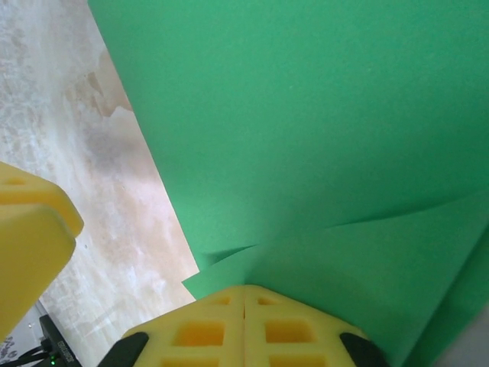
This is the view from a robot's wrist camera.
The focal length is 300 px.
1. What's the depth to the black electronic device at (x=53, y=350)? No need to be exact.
Its depth is about 35 cm.
